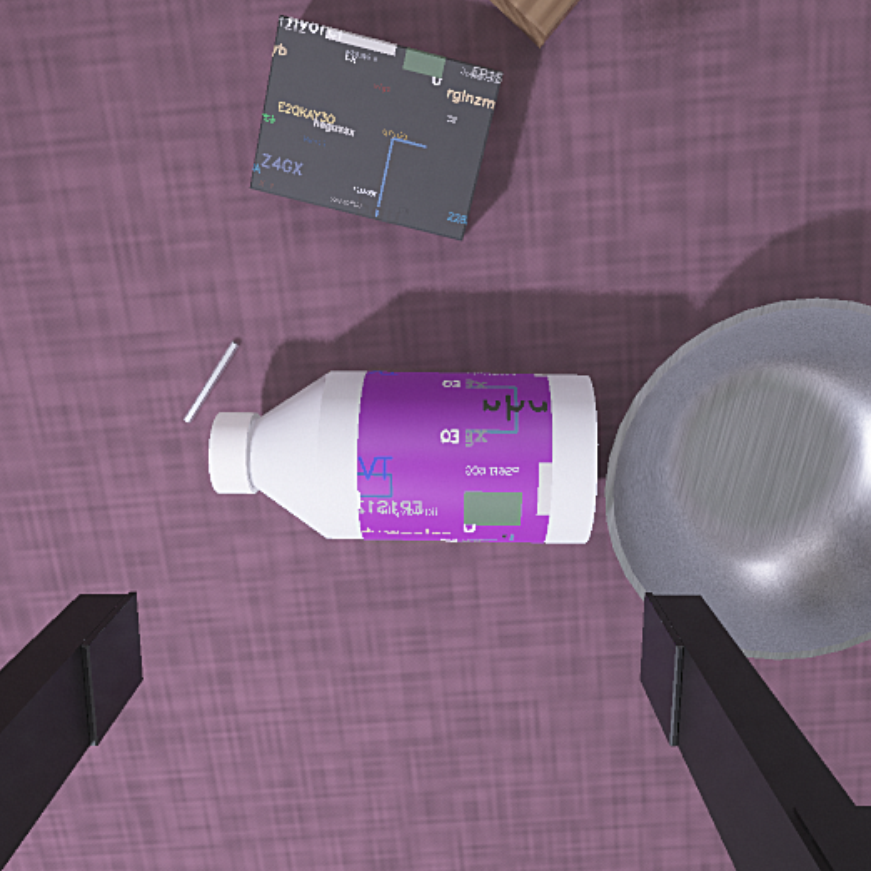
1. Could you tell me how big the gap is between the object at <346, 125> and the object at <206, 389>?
approx. 6 cm
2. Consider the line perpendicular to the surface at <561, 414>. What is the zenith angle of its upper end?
approx. 46 degrees
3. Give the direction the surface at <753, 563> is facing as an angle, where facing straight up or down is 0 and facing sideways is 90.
approx. 36 degrees
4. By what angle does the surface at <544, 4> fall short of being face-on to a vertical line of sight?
approx. 0 degrees
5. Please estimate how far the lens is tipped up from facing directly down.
approx. 16 degrees
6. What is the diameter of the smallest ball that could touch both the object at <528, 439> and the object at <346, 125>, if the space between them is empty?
approx. 5 cm
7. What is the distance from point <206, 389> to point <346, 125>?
approx. 12 cm
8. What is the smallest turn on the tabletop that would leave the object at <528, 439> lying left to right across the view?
approx. 0 degrees
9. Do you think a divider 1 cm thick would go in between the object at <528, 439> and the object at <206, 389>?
yes
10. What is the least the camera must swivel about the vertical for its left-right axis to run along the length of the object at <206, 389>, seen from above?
approx. 56 degrees
